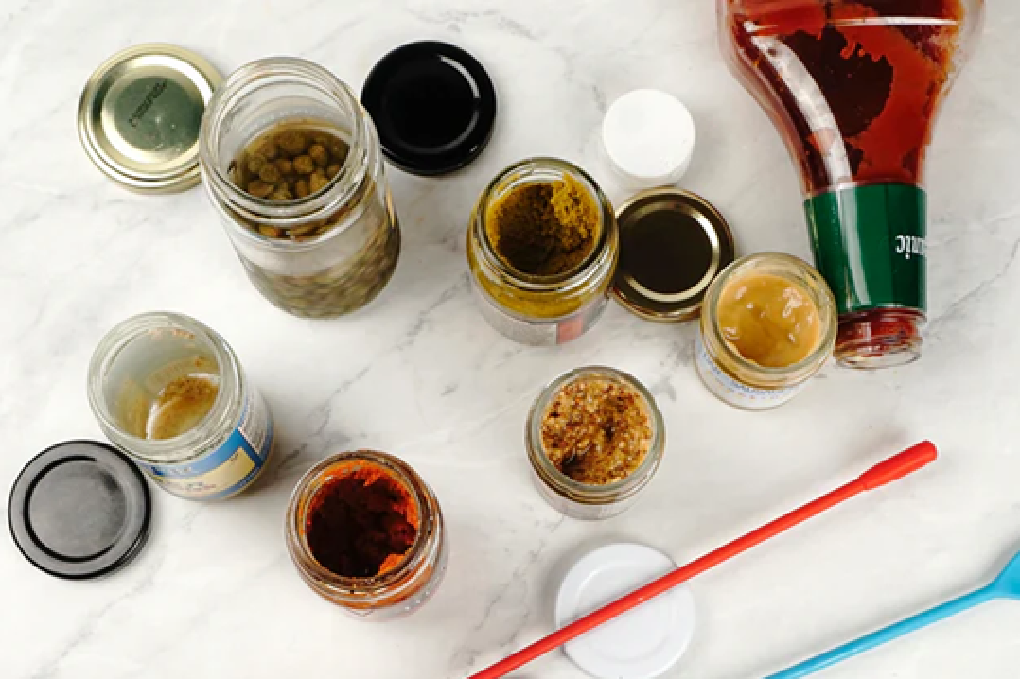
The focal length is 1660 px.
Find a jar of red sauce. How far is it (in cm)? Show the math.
Position in the image: (368, 534)
Edge pixels: (318, 464), (419, 606)
Size in the image = sqrt((419 - 318)**2 + (606 - 464)**2) = 174 px
True size ~ 6.5 cm
Depth = focal length * true size / size in the image = 1660 * 6.5 / 174 = 62.0 cm
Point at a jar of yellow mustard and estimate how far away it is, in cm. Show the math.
Position in the image: (544, 252)
Edge pixels: (542, 343), (544, 159)
Size in the image = sqrt((544 - 542)**2 + (343 - 159)**2) = 184 px
True size ~ 7.0 cm
Depth = focal length * true size / size in the image = 1660 * 7.0 / 184 = 63.2 cm
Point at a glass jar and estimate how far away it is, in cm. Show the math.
Position in the image: (318, 224)
Edge pixels: (254, 63), (347, 313)
Size in the image = sqrt((347 - 254)**2 + (313 - 63)**2) = 267 px
True size ~ 9.8 cm
Depth = focal length * true size / size in the image = 1660 * 9.8 / 267 = 60.9 cm
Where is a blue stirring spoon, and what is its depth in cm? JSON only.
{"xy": [1015, 583], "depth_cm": 67.4}
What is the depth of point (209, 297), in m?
0.674
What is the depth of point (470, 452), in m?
0.674
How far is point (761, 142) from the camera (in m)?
0.688
